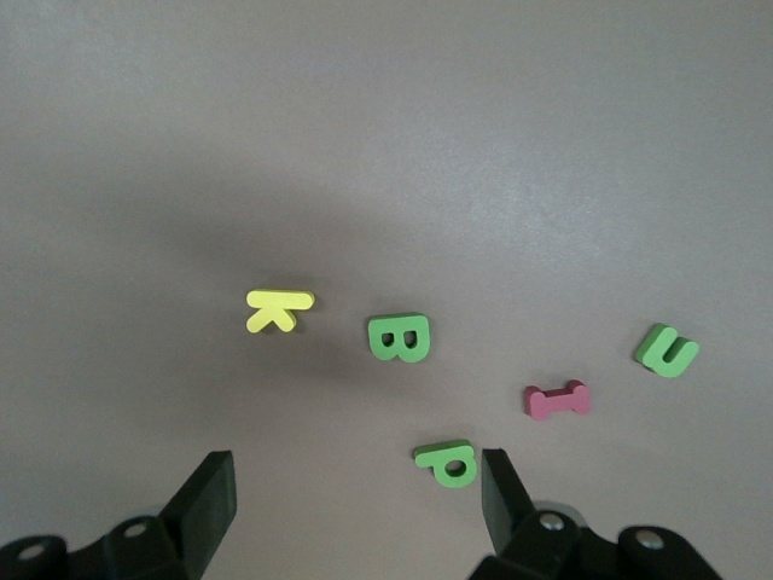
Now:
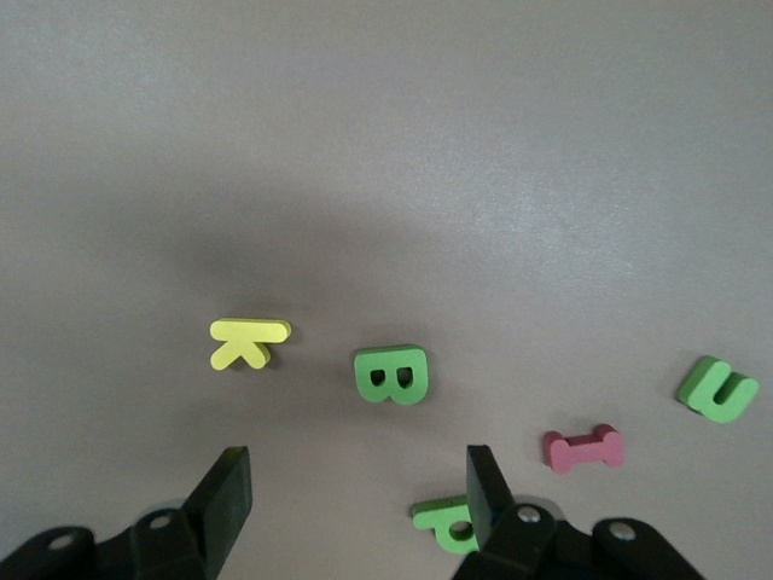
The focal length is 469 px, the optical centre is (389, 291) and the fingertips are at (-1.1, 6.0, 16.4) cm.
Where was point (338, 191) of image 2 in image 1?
[355, 183]
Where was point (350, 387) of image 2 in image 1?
[364, 347]
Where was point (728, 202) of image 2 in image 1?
[678, 196]
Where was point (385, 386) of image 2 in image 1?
[394, 346]
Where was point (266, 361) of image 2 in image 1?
[293, 325]
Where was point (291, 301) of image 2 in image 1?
[314, 275]
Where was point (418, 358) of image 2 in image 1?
[422, 323]
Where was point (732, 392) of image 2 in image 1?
[678, 352]
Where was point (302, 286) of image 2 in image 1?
[324, 262]
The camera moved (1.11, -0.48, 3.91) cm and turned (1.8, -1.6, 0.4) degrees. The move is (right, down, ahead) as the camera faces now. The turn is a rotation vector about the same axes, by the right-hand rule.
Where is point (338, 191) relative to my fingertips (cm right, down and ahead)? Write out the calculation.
Match in image 1: (355, 183)
Lens distortion: small
Without the rotation = (355, 183) rotated by (-1.8, 1.6, -0.4) degrees = (368, 199)
Shift in x = 368 - 338 = 30 px
Pixels from centre = 368 - 389 = -21 px
Depth = (focal length · move right - pixels from centre · move ahead) / shift = (469 · 1.11 - (-21) · 3.91) / 30 = (520.59 - (-82.11)) / 30 = 602.7 / 30 = 20.1 cm
Right of the camera = (x - centre x) · depth / focal length = (338 - 389) · 20.1 / 469 = -2.2 cm
Down from the camera = (y - centre y) · depth / focal length = (191 - 291) · 20.1 / 469 = -4.3 cm
From the fingertips = (right, down, depth) - fingertips = (-2.2, -4.3, 20.1) - (-1.1, 6.0, 16.4) = (-1.1, -10.3, 3.7) cm
Between the fingers? no
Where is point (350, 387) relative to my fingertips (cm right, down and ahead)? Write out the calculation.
Match in image 1: (364, 347)
Lens distortion: small
Without the rotation = (364, 347) rotated by (-1.8, 1.6, -0.4) degrees = (377, 362)
Shift in x = 377 - 350 = 27 px
Pixels from centre = 377 - 389 = -12 px
Depth = (focal length · move right - pixels from centre · move ahead) / shift = (469 · 1.11 - (-12) · 3.91) / 27 = (520.59 - (-46.92)) / 27 = 567.51 / 27 = 21.0 cm
Right of the camera = (x - centre x) · depth / focal length = (350 - 389) · 21.0 / 469 = -1.7 cm
Down from the camera = (y - centre y) · depth / focal length = (387 - 291) · 21.0 / 469 = 4.3 cm
From the fingertips = (right, down, depth) - fingertips = (-1.7, 4.3, 21.0) - (-1.1, 6.0, 16.4) = (-0.6, -1.7, 4.6) cm
Between the fingers? no
